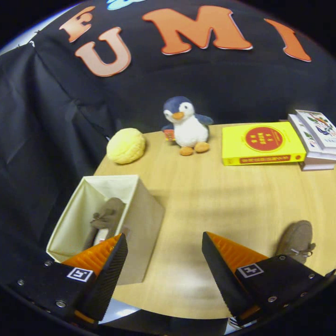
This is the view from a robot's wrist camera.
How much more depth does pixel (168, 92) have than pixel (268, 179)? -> around 0.278 m
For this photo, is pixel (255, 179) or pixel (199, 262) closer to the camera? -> pixel (199, 262)
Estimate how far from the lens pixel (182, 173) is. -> around 0.504 m
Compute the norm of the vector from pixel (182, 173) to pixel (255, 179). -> around 0.234 m
